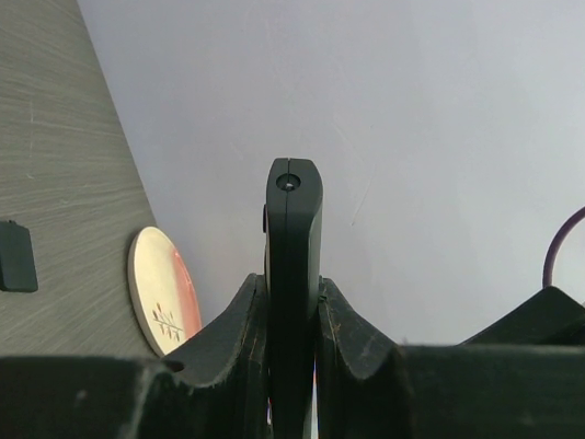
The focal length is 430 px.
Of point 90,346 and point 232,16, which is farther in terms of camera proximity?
point 232,16

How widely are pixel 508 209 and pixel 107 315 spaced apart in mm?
647

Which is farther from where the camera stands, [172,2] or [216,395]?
[172,2]

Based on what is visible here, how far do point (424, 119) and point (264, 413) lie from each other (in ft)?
2.28

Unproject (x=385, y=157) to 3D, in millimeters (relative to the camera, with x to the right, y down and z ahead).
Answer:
(156, -105, 726)

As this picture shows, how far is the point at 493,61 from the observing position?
703mm

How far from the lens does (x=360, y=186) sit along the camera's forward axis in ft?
2.40

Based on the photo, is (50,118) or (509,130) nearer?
(50,118)

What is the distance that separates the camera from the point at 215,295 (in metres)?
0.76

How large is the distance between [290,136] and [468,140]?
0.980 feet

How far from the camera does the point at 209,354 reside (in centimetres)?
7.9

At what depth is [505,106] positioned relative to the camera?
712 millimetres

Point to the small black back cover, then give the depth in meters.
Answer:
(14, 255), 0.347 meters

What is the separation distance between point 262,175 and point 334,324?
0.64 m

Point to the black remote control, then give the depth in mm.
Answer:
(295, 232), 95 mm

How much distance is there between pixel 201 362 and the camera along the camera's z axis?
0.243ft

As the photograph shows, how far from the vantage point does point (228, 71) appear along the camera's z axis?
707 mm

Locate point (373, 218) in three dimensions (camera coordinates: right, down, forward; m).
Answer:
(0.139, -0.002, 0.740)

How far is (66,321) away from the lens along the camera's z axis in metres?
0.39
